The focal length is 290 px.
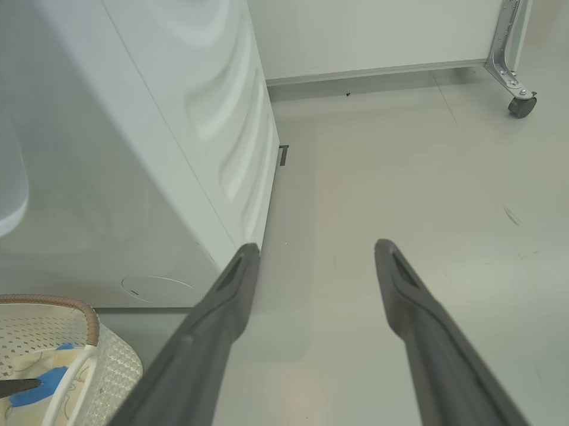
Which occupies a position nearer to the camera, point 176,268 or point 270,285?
point 176,268

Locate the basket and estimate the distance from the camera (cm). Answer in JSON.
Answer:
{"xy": [112, 355], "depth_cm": 38.1}

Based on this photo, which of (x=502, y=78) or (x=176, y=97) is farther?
(x=502, y=78)

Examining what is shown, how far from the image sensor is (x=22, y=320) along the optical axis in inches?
17.92

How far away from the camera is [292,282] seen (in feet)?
1.629

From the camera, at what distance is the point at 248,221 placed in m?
0.479

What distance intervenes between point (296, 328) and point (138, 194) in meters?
0.296

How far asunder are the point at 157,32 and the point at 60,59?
11.0cm

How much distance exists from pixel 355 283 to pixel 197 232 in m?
0.274

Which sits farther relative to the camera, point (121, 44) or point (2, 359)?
point (2, 359)

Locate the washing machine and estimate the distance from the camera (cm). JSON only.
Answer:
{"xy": [176, 148], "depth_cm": 29.2}

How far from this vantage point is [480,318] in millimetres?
391

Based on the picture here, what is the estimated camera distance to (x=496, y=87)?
2.494 feet

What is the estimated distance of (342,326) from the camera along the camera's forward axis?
0.430 meters

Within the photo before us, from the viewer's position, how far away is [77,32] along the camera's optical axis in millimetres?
188

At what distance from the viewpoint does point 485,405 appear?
5.1 cm

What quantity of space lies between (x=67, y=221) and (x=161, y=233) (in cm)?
9.4

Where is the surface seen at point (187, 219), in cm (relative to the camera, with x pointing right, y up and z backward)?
(-9.6, -0.6, -30.5)

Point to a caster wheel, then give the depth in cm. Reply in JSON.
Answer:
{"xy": [522, 107], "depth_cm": 64.3}

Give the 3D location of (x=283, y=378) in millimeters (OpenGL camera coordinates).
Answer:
(-2, -227, -399)
